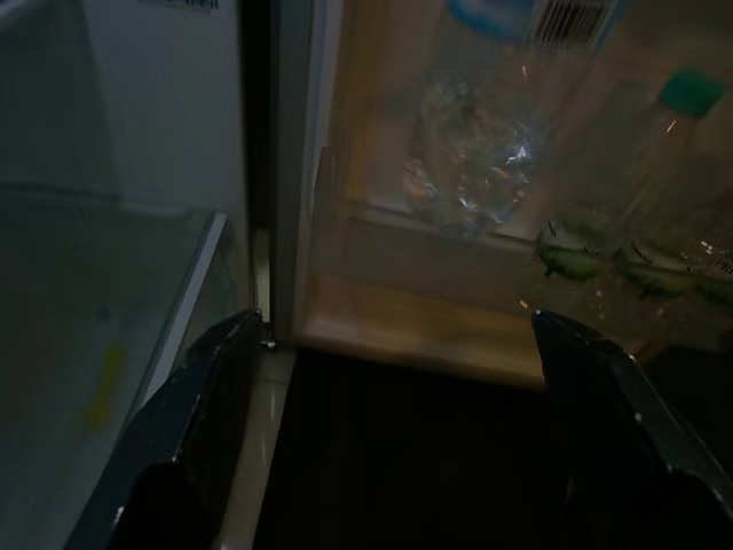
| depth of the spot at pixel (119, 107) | 0.43 m |
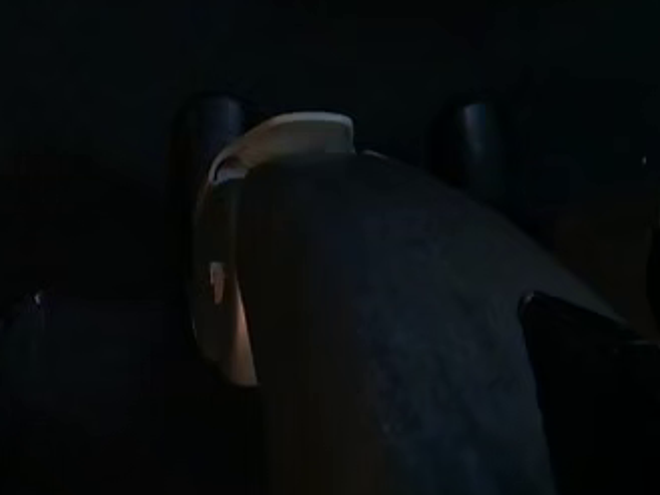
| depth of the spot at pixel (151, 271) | 0.62 m |
